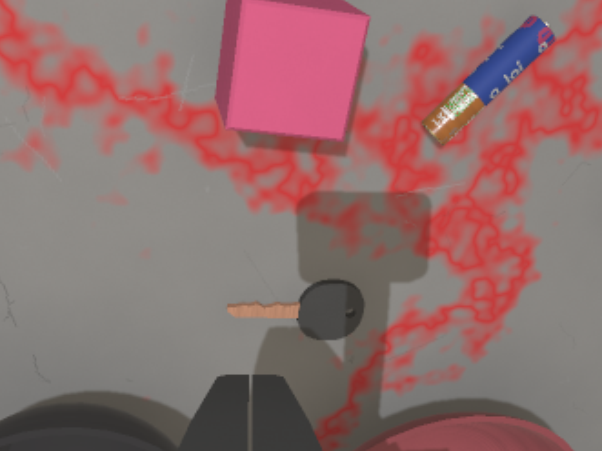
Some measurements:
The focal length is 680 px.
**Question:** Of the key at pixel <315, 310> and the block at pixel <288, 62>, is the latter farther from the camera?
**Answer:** No.

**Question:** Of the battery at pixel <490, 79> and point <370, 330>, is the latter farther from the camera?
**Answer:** Yes.

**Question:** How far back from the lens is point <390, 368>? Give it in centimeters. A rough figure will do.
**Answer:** Estimated at 27 centimeters.

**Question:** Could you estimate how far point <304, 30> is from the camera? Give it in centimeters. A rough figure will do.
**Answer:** Looks like 17 centimeters.

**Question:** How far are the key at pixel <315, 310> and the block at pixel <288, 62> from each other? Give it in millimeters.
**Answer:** ~99 millimeters

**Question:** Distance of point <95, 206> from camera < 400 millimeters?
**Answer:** Yes.

